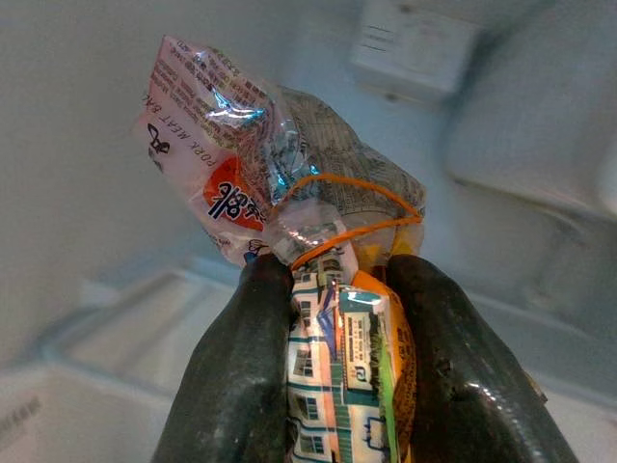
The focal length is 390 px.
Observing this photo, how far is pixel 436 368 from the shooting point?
6.0cm

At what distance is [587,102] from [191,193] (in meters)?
0.14

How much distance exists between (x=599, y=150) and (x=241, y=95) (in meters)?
0.12

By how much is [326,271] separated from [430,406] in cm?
2.8

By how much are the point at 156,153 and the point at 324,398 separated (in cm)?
6.9

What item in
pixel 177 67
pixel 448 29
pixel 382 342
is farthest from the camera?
pixel 448 29

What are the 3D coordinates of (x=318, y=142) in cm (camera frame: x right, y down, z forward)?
(0.2, -1.9, 9.0)

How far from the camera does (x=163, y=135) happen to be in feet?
0.31

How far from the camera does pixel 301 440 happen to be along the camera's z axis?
6.3cm

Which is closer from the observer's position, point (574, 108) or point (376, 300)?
point (376, 300)

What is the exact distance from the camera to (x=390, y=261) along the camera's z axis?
0.09 meters

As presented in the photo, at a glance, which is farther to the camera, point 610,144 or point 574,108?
point 574,108

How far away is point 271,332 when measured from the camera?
0.204 feet

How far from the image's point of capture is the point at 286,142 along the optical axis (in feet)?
0.28

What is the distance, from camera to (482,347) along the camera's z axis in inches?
2.40

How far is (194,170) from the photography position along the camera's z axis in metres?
0.09

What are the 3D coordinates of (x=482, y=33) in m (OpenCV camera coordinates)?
(0.121, -0.134, 0.270)

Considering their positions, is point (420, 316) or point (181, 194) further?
point (181, 194)

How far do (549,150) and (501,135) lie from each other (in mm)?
73

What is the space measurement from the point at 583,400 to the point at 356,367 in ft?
0.85

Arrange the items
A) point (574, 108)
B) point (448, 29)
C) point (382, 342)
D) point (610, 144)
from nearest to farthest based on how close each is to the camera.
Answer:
point (382, 342), point (610, 144), point (574, 108), point (448, 29)

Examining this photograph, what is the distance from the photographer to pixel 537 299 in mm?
354

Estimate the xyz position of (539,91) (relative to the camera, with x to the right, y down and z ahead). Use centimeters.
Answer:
(11.6, -6.8, 19.4)
